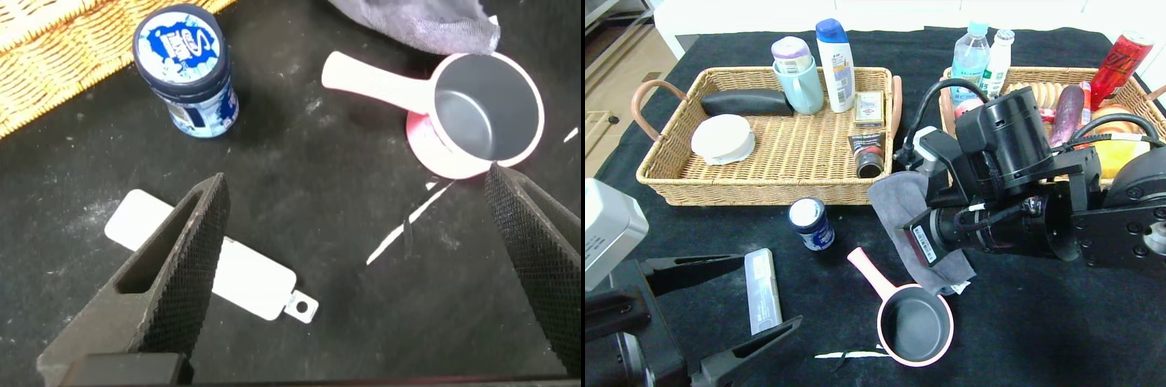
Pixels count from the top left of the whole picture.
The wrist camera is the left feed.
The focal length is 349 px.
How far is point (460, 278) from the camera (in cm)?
26.7
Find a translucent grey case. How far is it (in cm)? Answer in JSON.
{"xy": [250, 283], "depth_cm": 22.9}
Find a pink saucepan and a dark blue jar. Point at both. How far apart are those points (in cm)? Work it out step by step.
Pink saucepan: at (481, 108), depth ≈ 29.2 cm
Dark blue jar: at (185, 70), depth ≈ 18.2 cm
Difference in the image plane ≈ 20.4 cm
Depth difference = 29.2 - 18.2 = 11.0 cm
Distance = √(difference in the image plane² + depth difference²) = √(20.4² + 11.0²) = 23.2 cm
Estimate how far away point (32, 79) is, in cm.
21.4
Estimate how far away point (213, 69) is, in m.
0.186
